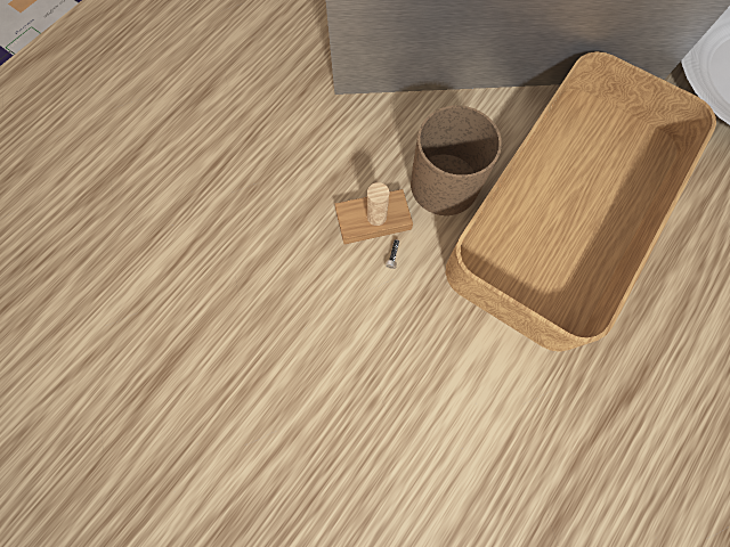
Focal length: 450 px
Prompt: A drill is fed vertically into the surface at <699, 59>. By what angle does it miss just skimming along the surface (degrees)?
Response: 67 degrees.

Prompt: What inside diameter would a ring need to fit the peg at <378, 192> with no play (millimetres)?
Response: 20 mm.

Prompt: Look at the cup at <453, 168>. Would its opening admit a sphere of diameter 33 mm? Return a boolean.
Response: True

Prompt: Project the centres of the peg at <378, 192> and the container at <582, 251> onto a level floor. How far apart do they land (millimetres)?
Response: 202 mm.

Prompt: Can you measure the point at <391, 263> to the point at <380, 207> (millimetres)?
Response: 60 mm.

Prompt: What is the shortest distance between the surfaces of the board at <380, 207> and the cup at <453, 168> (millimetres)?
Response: 11 mm.

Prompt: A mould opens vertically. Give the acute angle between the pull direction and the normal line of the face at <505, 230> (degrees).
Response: 0 degrees.

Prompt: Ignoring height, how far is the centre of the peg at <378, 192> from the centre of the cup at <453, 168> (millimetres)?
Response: 86 mm.

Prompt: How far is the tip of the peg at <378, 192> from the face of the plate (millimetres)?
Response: 51 mm.

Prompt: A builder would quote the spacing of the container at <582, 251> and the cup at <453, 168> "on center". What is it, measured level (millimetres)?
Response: 131 mm.

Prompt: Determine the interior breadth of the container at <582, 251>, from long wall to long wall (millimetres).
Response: 141 mm.

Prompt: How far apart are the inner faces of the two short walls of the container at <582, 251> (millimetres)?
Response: 286 mm.

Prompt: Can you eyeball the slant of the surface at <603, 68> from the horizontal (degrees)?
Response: 90 degrees.

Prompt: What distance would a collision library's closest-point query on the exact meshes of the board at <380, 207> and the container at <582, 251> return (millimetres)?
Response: 48 mm.

